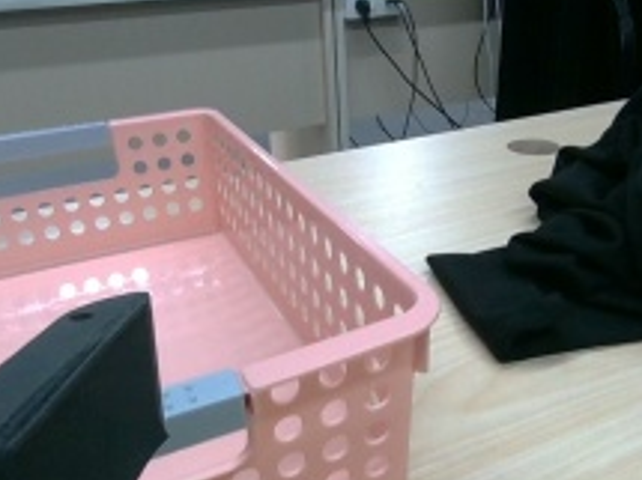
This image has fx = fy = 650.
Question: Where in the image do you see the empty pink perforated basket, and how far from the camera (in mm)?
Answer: (46, 287), 397 millimeters

